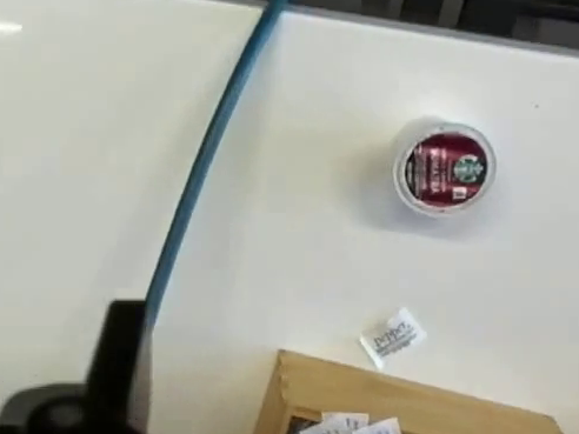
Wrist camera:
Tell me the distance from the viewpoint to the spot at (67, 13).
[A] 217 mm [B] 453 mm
[B]
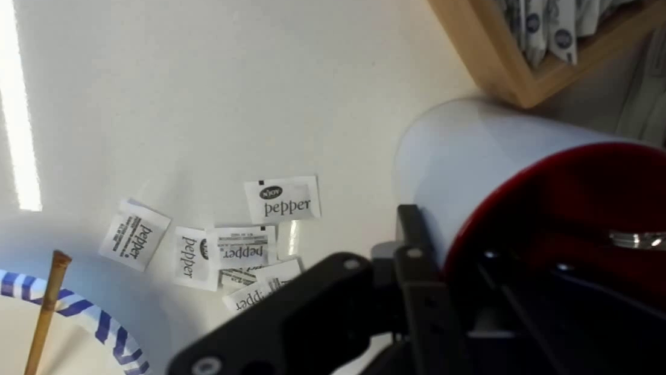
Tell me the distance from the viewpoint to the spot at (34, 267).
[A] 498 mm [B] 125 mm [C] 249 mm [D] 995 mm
[C]
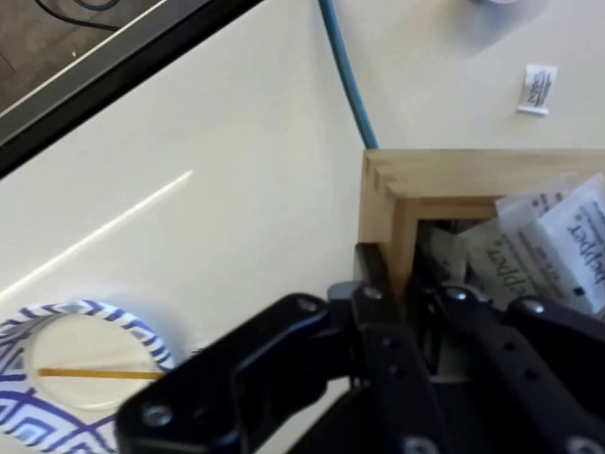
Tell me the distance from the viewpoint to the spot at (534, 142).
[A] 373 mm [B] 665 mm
[A]
